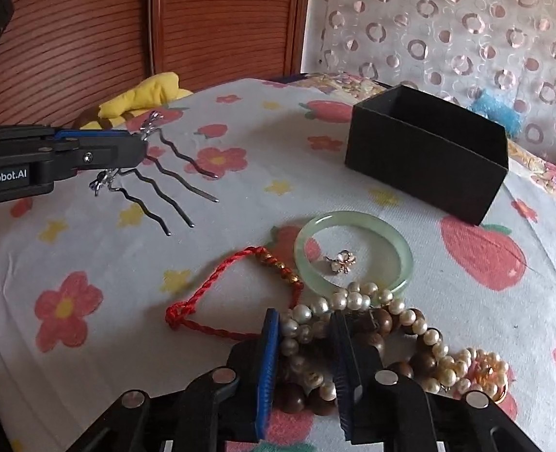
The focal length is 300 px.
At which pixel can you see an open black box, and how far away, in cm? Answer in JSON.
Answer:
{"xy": [428, 157], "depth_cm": 19.7}

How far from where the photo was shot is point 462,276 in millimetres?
164

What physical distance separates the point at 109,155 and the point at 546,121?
7.270ft

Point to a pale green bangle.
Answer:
[405,258]

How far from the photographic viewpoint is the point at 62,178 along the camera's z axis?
4.53 inches

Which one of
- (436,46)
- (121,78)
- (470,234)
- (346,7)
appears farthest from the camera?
(346,7)

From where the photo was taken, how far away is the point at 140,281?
0.159 m

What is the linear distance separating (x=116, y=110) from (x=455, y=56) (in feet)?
6.469

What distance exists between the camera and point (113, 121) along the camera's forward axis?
20.94 inches

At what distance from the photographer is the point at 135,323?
0.139 meters

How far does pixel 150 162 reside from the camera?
25.6cm

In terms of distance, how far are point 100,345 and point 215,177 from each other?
153 millimetres

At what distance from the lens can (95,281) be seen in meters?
0.158

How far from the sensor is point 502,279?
0.528ft

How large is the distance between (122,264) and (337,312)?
5.23 inches

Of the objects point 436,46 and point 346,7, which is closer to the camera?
point 436,46

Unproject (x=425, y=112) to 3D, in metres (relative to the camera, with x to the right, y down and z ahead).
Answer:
(0.158, -0.128, 0.282)

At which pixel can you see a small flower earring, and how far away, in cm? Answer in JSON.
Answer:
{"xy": [341, 261], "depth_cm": 16.4}

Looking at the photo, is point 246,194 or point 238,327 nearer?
point 238,327

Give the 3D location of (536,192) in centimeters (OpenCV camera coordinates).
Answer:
(29.9, -4.6, 25.0)

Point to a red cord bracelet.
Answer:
(210,293)
